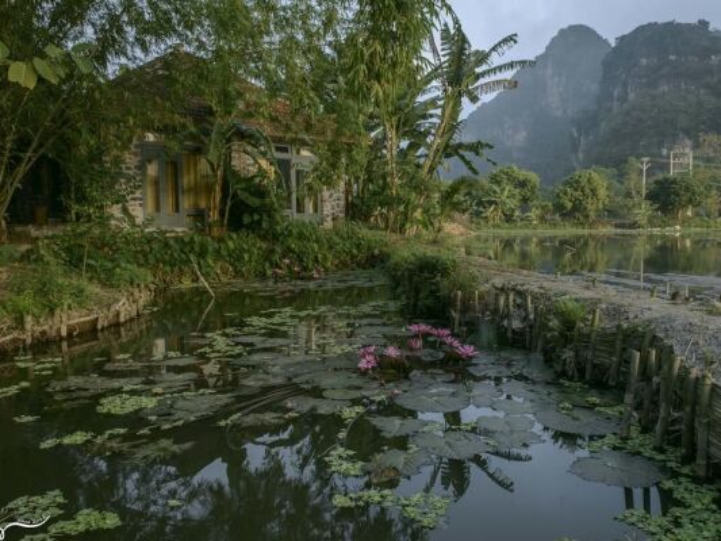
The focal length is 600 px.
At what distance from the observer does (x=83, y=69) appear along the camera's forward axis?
2.27m

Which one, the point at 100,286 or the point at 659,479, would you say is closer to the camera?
the point at 659,479

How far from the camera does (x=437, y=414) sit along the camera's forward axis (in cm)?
525

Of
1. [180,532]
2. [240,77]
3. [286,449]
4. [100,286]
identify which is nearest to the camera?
[180,532]

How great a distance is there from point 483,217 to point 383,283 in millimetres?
32829

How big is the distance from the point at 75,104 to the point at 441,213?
11818 millimetres

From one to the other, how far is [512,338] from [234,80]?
22.2 feet

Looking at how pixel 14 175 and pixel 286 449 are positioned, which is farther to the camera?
pixel 14 175

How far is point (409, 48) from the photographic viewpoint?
687 centimetres

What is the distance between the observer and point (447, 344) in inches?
281

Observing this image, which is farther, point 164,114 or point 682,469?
point 164,114

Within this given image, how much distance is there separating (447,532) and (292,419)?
1.94 meters

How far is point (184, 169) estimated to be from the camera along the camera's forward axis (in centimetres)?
1474

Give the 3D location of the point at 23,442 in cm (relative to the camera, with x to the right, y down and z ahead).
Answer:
(-259, 133, 467)

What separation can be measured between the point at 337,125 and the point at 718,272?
10959mm

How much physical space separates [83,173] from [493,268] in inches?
315

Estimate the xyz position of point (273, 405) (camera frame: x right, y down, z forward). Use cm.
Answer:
(-77, 121, 536)

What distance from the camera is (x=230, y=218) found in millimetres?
14487

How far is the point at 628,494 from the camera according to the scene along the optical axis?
12.8 ft

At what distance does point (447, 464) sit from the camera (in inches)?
168

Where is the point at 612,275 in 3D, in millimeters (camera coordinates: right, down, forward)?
(6437, 121, 15028)

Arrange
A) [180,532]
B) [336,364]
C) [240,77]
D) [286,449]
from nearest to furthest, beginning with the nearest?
[180,532]
[286,449]
[336,364]
[240,77]

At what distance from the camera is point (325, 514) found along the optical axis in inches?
143
